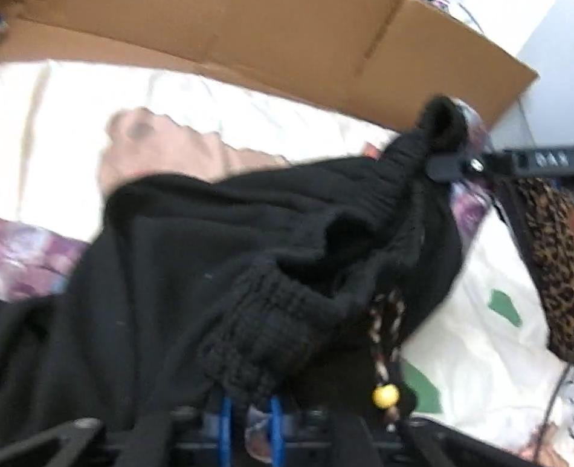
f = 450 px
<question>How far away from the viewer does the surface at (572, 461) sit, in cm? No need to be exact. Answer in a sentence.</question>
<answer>The distance between the lens and the surface at (572, 461) is 34cm.</answer>
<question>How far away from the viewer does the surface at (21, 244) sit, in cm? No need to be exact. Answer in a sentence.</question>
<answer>The distance between the lens and the surface at (21, 244) is 25cm.</answer>
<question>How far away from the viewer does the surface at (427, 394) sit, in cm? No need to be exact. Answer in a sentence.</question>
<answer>The distance between the lens and the surface at (427, 394) is 33cm.</answer>
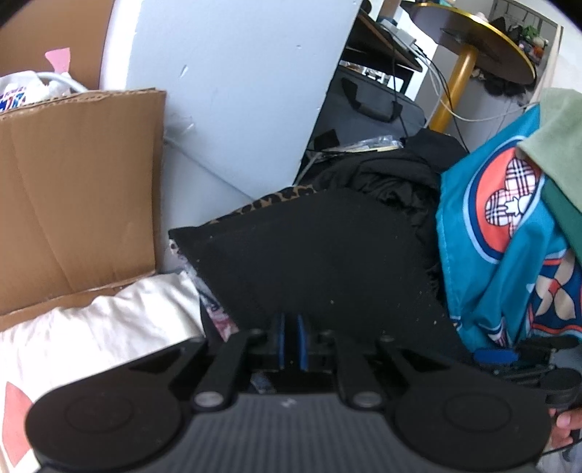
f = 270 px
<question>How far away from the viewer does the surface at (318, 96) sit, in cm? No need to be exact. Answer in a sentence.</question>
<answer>The distance between the lens and the surface at (318, 96) is 27cm.</answer>
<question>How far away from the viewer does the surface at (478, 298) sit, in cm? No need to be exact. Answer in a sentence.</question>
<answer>The distance between the lens and the surface at (478, 298) is 30cm.</answer>
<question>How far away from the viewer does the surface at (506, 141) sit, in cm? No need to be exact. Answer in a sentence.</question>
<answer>The distance between the lens and the surface at (506, 141) is 23cm.</answer>
